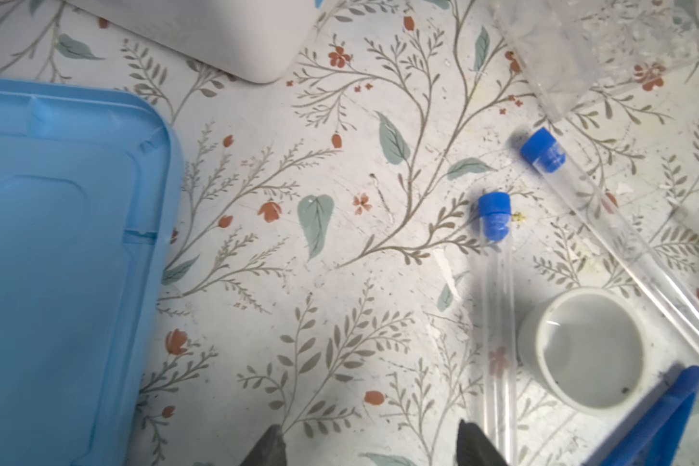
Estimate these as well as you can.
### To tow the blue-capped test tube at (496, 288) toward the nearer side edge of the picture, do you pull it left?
no

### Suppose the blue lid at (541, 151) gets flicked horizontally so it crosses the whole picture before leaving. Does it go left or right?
left

